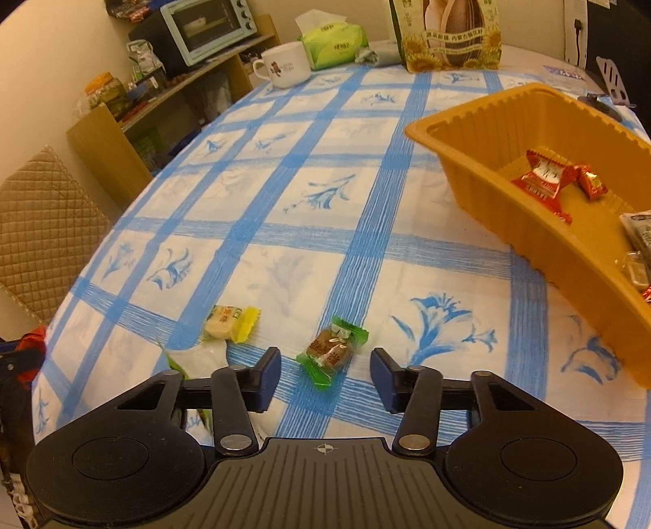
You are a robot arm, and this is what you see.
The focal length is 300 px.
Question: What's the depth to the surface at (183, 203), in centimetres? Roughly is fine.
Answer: Approximately 34 centimetres.

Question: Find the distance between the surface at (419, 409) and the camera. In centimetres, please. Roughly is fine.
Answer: Approximately 7 centimetres.

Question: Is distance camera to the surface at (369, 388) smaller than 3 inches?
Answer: No.

